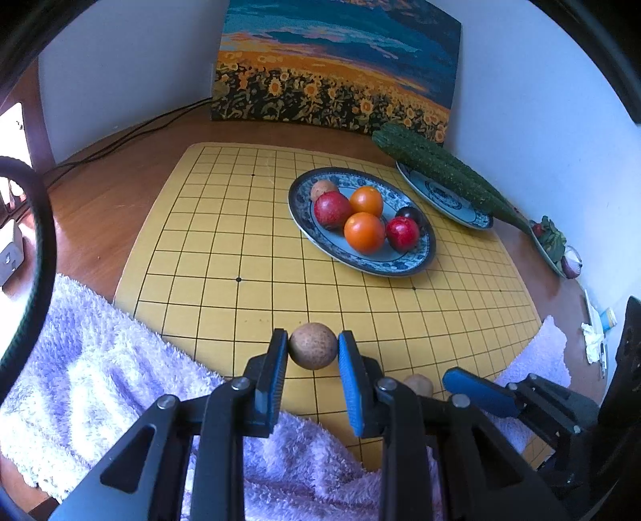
In camera coordinates, pixel (338,308) has a depth of 0.169m.
In camera coordinates, pixel (204,365) has a depth of 0.125m.
In camera coordinates, pixel (194,138) has a depth of 0.283m.
In camera coordinates, pixel (243,227) has a depth of 0.196m.
In camera coordinates, pixel (403,151) has a depth of 0.280m.
In camera coordinates, pixel (323,402) has a depth of 0.127m.
Straight-line distance, pixel (420,158) to pixel (403,151): 0.026m.
Looking through the camera, pixel (420,158) is about 0.279m away.
